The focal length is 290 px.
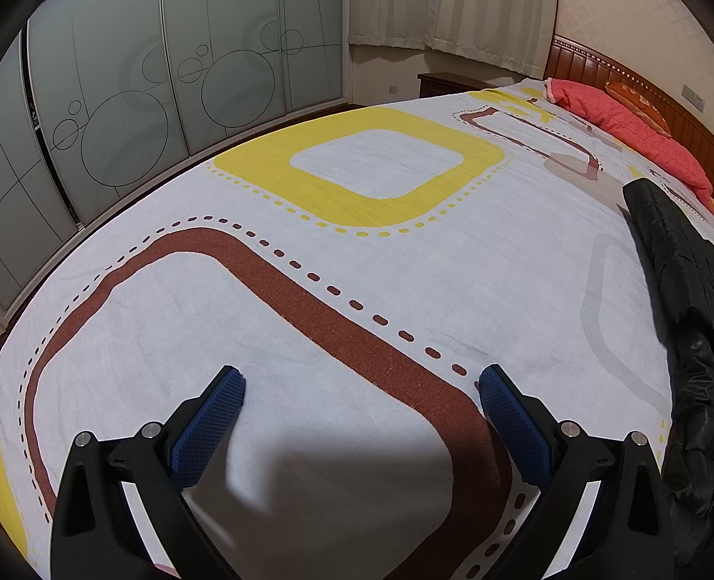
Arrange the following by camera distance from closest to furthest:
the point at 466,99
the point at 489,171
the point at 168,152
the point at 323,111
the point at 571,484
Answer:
the point at 571,484 < the point at 489,171 < the point at 466,99 < the point at 168,152 < the point at 323,111

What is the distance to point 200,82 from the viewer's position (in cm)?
112.0

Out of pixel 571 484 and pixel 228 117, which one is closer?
pixel 571 484

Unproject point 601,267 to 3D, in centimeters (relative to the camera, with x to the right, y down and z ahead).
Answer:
(16.9, -1.6, 14.3)

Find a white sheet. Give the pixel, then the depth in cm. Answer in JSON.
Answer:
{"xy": [362, 250], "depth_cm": 14.5}

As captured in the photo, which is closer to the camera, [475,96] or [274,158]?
[274,158]

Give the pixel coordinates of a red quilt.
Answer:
[641,129]

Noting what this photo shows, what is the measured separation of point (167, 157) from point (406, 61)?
1702mm

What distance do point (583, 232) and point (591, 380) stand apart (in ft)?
0.44

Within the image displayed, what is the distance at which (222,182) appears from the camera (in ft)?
0.66

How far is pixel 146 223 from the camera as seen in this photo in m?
0.17

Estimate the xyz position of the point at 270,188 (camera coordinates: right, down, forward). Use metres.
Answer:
(-0.062, -0.073, 0.189)

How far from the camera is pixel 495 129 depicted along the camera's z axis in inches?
12.51

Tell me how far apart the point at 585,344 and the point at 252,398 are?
0.15 meters

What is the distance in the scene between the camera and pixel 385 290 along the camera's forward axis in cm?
12.9

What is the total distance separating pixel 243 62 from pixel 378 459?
77.70 inches

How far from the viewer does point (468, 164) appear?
0.729ft

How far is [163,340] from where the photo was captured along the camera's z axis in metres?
0.11

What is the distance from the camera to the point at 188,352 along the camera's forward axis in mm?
107

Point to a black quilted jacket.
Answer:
(688, 296)
